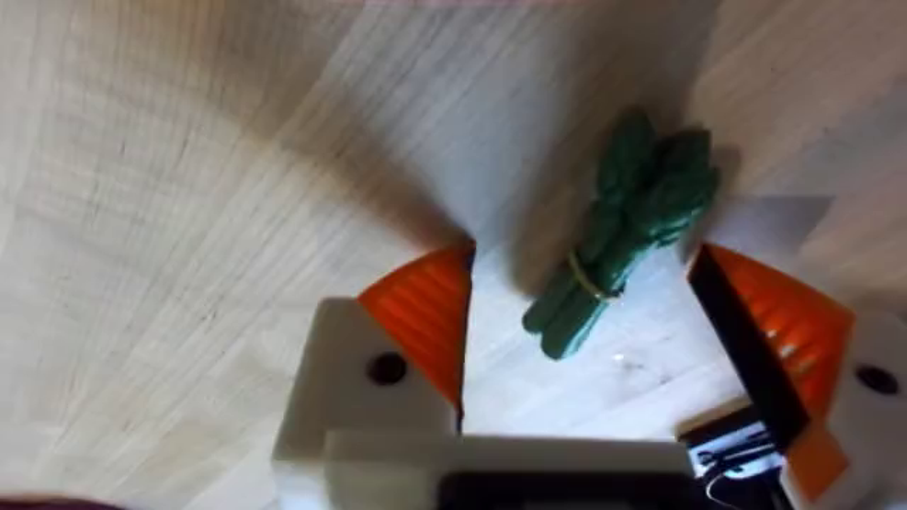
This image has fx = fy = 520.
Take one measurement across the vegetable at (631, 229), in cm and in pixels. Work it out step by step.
Actual size: about 7.7 cm
Opposite edges: (573, 353), (677, 133)
Size in the image = sqrt((677 - 573)^2 + (353 - 133)^2) = 243 px
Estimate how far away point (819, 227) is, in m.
0.178
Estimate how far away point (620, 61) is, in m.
0.133
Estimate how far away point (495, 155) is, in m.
0.151
